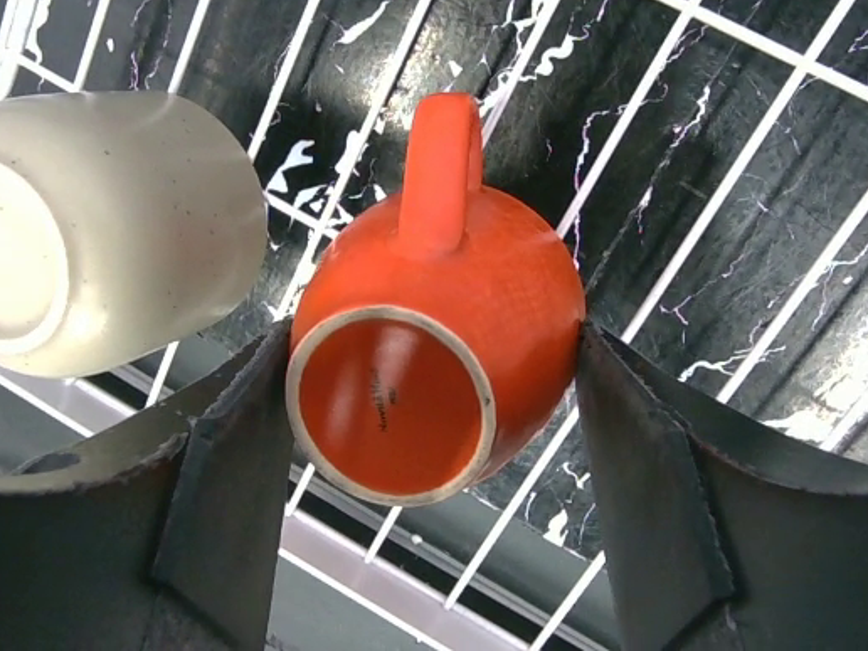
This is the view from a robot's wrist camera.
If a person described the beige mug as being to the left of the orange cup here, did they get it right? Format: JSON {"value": "yes"}
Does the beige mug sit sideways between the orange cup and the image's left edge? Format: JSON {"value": "yes"}
